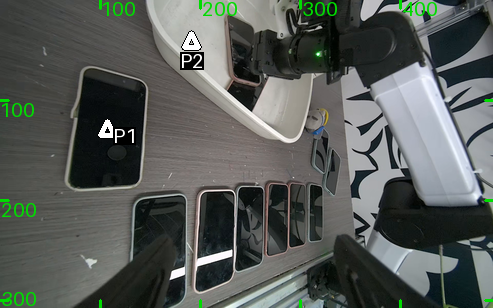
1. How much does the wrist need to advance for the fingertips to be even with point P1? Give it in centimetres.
15.9 cm.
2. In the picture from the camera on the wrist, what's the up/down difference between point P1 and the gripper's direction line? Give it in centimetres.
Up: 0.5 cm.
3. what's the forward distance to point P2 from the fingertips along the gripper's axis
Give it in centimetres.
32.6 cm.
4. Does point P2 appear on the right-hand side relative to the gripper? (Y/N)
N.
